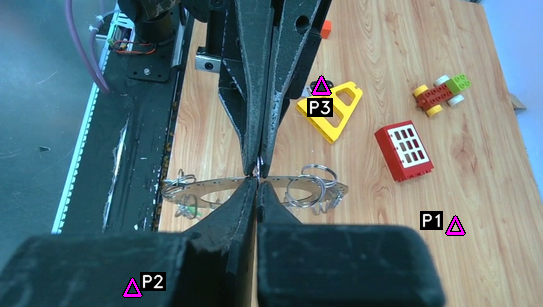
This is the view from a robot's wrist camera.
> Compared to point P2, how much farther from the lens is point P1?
Just about 45.6 cm.
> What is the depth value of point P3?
It's roughly 53.3 cm from the lens.
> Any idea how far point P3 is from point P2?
That's roughly 53.6 cm.
